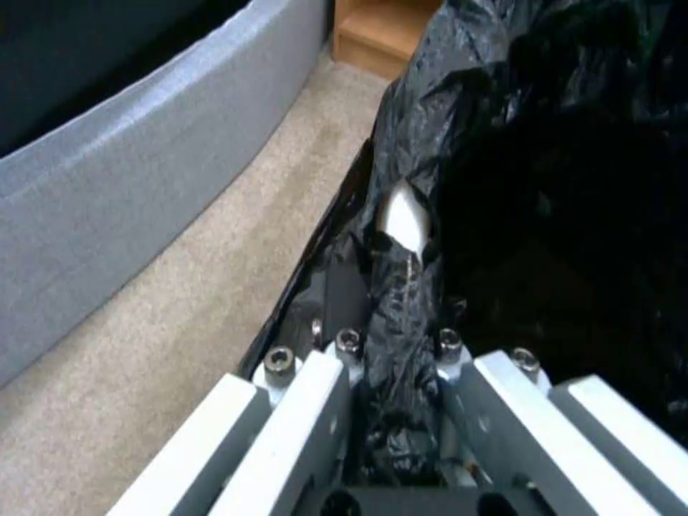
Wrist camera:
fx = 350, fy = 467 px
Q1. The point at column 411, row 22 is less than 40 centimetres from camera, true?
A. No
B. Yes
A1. A

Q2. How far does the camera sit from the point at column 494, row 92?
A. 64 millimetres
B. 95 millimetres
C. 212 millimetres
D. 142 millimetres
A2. D

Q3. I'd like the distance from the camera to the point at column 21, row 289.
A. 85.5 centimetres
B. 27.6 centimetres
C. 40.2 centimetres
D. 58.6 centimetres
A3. C

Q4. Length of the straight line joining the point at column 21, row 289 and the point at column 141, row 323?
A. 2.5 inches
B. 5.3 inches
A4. B

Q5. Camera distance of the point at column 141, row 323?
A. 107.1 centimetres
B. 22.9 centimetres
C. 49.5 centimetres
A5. C

